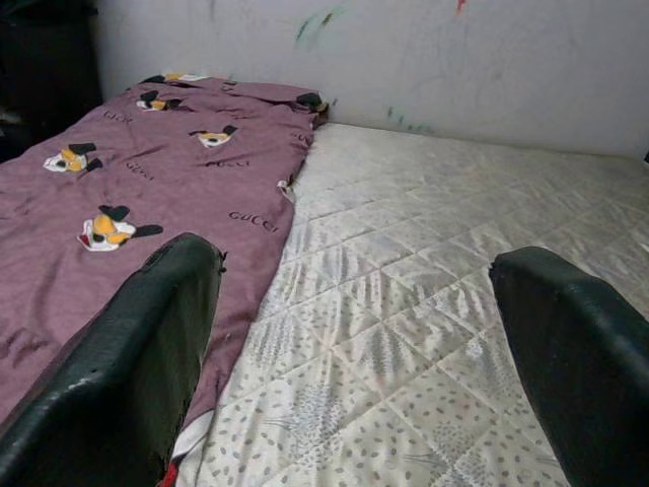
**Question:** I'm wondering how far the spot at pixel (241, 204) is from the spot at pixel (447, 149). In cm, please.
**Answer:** roughly 73.3 centimetres

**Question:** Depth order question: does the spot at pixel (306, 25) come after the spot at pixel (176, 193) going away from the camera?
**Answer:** yes

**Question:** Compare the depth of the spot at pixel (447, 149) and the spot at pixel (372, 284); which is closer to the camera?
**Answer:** The spot at pixel (372, 284) is closer to the camera.

